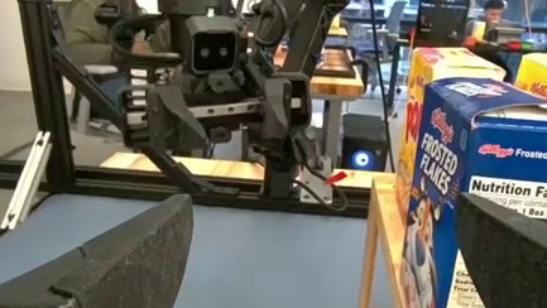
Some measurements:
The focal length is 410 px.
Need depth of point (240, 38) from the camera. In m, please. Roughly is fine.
0.39
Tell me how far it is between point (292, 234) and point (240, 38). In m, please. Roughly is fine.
0.31
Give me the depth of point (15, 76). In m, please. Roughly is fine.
3.85
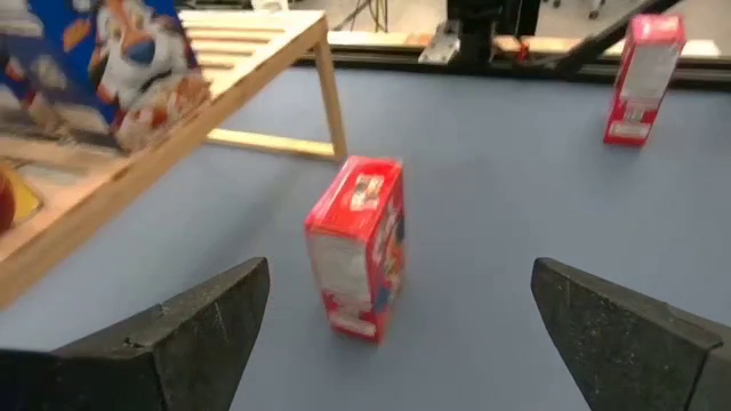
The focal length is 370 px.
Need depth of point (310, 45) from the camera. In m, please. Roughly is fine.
0.34
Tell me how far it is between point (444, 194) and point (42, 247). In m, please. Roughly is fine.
0.33
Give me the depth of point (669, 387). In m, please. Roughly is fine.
0.06
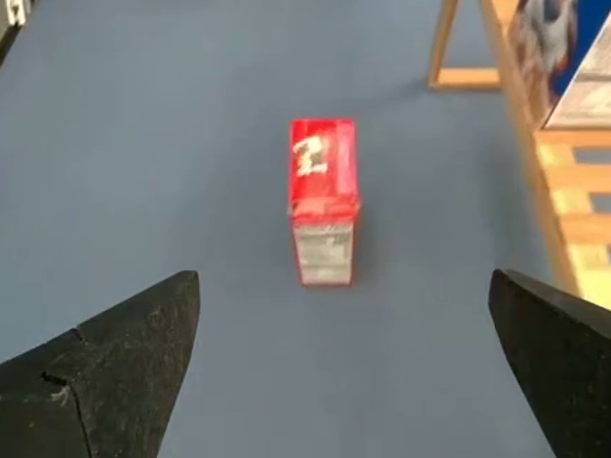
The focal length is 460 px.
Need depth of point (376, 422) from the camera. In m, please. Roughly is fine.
0.32
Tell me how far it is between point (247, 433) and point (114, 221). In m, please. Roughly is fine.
0.21
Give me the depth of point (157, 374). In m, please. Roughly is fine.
0.08
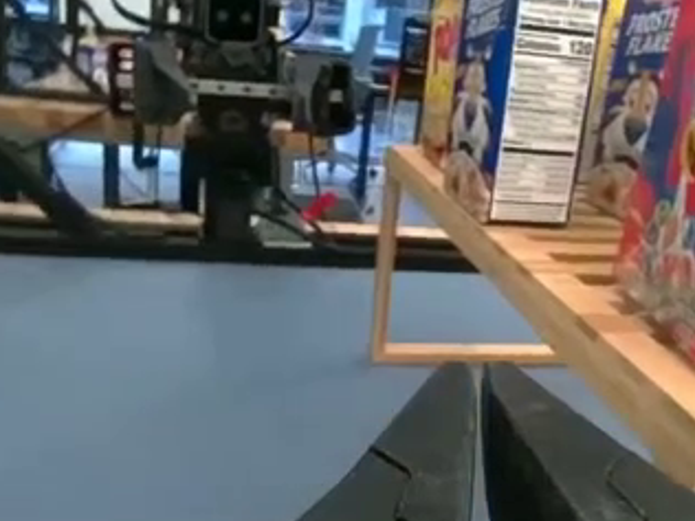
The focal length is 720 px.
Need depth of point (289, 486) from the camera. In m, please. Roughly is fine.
0.43
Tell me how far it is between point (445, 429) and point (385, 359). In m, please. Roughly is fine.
0.52
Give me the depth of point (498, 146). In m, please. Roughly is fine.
0.34
